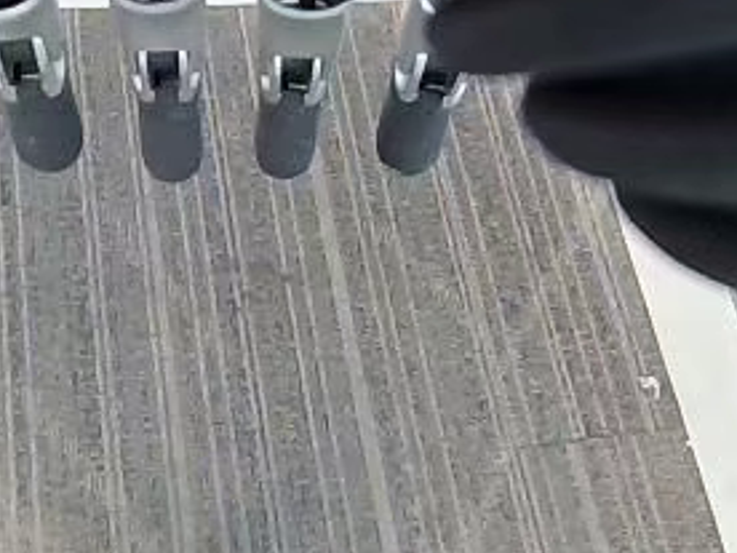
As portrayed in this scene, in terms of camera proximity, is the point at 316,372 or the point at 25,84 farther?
the point at 316,372

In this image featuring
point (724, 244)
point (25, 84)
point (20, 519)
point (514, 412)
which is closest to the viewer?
point (724, 244)

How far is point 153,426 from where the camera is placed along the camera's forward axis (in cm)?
61.2

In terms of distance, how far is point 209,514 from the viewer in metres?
0.610

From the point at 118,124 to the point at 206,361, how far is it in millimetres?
212

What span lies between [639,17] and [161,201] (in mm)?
613

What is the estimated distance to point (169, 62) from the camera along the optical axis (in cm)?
13.6

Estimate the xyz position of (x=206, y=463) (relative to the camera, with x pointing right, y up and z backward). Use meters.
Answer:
(-0.122, -0.138, -0.617)

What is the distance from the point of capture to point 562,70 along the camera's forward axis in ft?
0.267

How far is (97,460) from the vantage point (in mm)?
597

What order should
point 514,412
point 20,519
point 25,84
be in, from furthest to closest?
point 514,412 → point 20,519 → point 25,84

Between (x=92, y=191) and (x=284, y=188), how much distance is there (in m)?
0.160

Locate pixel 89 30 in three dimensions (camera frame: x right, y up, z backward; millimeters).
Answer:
(-245, 215, -666)

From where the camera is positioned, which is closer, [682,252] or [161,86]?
[682,252]

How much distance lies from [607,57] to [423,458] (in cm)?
60.5

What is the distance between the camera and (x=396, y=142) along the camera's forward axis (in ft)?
0.529

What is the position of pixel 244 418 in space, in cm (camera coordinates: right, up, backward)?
(-9.6, -10.7, -63.1)

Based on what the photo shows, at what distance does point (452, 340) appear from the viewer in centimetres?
68.7

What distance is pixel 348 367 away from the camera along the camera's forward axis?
66.0cm

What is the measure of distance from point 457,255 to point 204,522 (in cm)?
29.4

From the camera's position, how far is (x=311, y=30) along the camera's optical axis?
0.424 ft

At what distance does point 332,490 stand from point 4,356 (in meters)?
0.267

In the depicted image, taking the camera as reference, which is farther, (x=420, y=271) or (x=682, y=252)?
(x=420, y=271)
